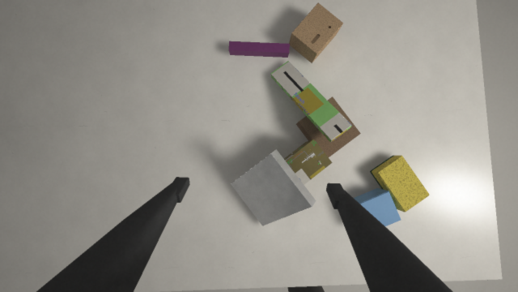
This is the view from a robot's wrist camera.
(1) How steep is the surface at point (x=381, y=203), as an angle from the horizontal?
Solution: 0 degrees
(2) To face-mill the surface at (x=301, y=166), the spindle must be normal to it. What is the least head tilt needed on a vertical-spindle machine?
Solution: 0 degrees
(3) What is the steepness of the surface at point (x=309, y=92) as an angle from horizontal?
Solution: 18 degrees
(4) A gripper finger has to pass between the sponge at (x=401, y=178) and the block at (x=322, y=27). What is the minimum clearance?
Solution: 24.0 centimetres
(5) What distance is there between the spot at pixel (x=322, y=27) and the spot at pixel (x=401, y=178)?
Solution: 31.2 centimetres
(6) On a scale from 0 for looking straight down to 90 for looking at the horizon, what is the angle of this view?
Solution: 3 degrees
